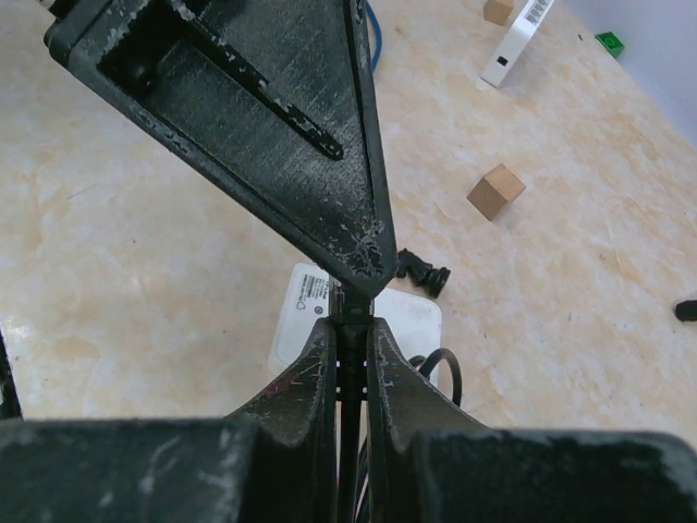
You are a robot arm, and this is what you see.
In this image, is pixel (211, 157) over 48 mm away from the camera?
Yes
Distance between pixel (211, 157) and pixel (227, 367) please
198 mm
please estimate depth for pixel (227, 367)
282 mm
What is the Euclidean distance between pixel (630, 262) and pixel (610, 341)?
96 mm
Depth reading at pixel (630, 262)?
424 mm
